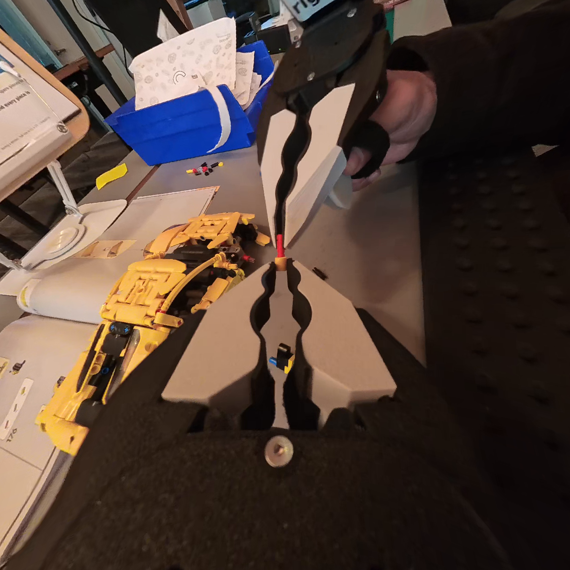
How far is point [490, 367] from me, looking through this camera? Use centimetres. That's 14.4 centimetres.
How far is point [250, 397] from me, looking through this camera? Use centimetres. That's 7.1 centimetres.
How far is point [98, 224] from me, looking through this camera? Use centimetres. That's 44.2 centimetres.
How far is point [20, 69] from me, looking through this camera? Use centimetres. That's 33.1 centimetres.
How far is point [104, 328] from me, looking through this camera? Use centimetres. That's 19.1 centimetres.
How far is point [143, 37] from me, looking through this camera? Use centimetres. That's 99.8 centimetres.
